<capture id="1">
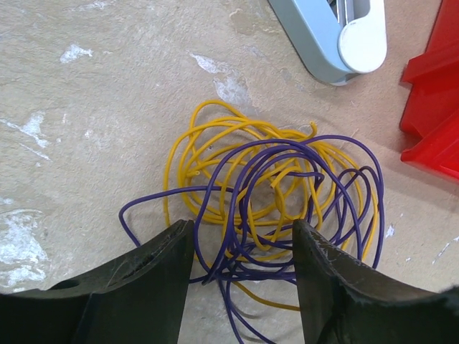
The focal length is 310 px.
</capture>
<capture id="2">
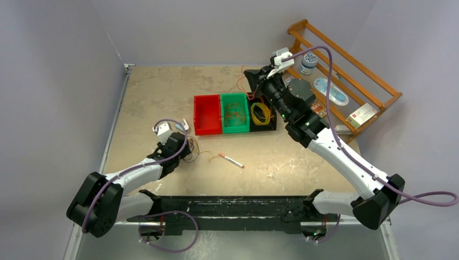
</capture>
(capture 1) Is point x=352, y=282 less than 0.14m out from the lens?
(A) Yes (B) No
A
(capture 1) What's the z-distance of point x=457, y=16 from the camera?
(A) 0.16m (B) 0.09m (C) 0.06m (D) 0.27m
A
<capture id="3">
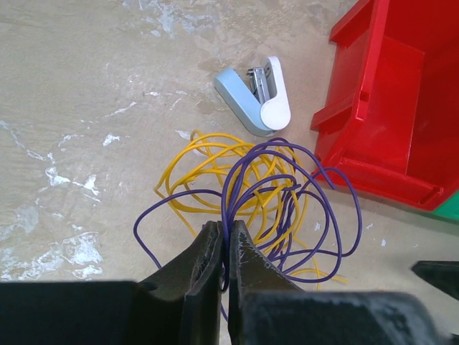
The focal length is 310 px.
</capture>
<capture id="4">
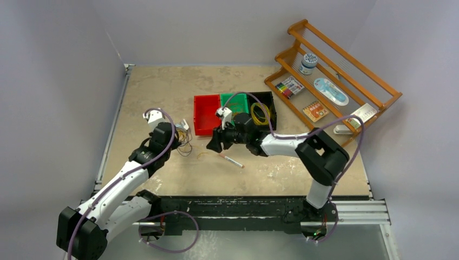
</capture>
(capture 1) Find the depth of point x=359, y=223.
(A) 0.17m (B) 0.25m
A
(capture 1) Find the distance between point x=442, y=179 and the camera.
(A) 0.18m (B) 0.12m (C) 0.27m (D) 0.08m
A
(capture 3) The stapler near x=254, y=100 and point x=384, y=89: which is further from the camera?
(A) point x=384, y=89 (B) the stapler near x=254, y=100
A
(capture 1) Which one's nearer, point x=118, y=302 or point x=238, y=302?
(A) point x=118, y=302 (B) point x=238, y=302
A
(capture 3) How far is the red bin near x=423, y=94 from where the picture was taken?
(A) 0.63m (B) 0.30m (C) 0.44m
B
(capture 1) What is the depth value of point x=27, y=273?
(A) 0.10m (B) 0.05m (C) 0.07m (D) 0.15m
D
